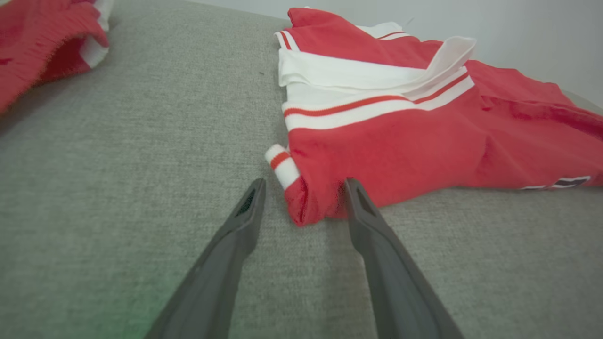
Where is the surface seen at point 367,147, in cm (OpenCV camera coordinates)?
(3.1, -0.7, 10.6)

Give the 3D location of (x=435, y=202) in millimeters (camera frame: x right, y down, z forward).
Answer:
(69, 20, 116)

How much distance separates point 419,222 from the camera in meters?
0.106

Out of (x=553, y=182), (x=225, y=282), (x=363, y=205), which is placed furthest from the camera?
(x=553, y=182)

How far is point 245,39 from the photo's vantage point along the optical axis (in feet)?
0.612

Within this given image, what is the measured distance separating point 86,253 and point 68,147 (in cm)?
4.8

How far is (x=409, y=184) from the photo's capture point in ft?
0.349

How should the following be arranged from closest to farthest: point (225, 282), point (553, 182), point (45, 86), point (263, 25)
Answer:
point (225, 282)
point (45, 86)
point (553, 182)
point (263, 25)

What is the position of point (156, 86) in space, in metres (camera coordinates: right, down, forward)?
(-0.078, -0.042, 0.125)

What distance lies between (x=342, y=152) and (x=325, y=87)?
0.050 metres

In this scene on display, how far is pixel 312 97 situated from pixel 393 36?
19.9cm

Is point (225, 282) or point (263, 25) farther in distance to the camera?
point (263, 25)

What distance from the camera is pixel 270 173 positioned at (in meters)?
0.104

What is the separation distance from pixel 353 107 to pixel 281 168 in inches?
2.05

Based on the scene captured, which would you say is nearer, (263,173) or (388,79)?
(263,173)

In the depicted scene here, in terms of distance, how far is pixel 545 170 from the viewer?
0.137 metres

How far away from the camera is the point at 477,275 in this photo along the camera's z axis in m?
0.097

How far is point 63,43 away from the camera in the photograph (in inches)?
3.96

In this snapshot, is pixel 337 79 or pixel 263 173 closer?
pixel 263 173

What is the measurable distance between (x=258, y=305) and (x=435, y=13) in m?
0.586

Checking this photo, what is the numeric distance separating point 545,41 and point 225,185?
816 mm

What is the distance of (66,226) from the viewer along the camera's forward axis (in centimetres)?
7.4

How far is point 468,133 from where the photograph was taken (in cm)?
12.0
